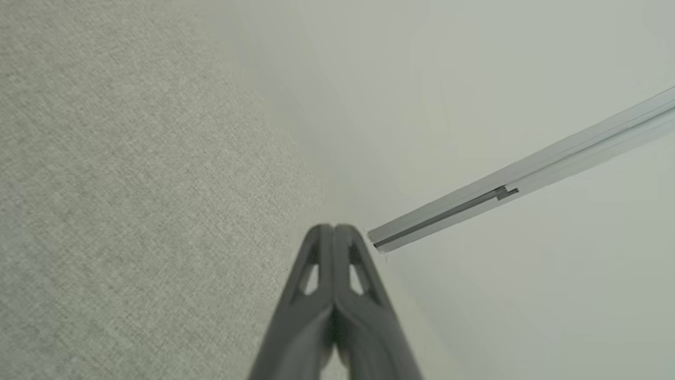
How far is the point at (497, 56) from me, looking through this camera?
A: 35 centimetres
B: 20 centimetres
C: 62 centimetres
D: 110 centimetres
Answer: C
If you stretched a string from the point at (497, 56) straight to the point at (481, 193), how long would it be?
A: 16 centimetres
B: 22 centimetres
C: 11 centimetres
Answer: B
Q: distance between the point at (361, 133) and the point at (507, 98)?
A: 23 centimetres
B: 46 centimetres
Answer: A
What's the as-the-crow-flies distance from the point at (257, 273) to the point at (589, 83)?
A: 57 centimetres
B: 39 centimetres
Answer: A
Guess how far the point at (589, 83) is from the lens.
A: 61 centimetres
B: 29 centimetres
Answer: A
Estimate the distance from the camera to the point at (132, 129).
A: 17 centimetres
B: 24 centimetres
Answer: B
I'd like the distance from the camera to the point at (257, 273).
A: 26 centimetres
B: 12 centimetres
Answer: A
